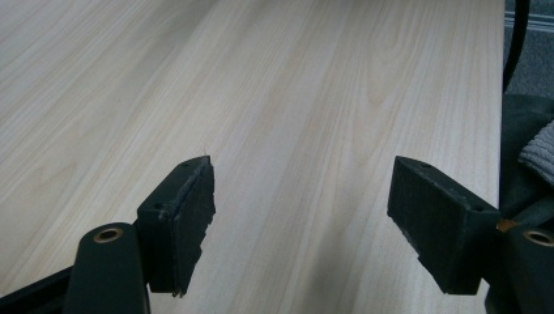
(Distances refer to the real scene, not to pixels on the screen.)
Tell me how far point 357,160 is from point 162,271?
12.2 cm

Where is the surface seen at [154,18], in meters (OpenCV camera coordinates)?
(-0.108, -0.122, 0.248)

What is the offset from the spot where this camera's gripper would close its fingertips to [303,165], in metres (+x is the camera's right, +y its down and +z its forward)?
(0.006, -0.003, 0.051)

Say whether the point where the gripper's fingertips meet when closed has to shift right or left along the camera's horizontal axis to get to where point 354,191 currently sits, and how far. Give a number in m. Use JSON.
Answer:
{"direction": "right", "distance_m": 0.032}

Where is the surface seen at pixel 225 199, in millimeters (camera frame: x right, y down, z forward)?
(-29, 24, 160)

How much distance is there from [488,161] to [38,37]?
1.188 feet

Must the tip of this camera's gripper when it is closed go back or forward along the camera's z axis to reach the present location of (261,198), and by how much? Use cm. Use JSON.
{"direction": "forward", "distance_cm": 4.4}

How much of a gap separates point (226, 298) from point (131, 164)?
10.2cm

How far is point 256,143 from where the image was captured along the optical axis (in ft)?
0.575

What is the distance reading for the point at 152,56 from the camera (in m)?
0.224

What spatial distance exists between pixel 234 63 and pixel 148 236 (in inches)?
6.61

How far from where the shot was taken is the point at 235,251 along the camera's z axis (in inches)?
5.72

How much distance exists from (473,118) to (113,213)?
0.219 metres

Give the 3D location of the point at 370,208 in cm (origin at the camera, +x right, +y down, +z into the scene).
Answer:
(4.9, 2.7, 14.9)

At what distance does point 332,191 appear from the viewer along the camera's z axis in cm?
15.5

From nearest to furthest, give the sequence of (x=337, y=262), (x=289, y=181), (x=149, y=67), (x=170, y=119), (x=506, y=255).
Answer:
(x=506, y=255), (x=337, y=262), (x=289, y=181), (x=170, y=119), (x=149, y=67)

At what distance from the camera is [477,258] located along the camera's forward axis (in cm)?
7.0

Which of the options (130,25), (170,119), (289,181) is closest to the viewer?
(289,181)

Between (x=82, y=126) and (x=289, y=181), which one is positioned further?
(x=82, y=126)

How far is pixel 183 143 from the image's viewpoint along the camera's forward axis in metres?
0.181

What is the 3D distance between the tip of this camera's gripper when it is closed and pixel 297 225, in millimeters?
45

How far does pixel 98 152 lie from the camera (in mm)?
185

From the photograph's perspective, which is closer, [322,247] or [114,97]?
[322,247]

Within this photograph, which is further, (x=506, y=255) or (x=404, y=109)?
(x=404, y=109)

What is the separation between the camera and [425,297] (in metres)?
0.127

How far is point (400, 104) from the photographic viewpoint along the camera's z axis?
178 mm
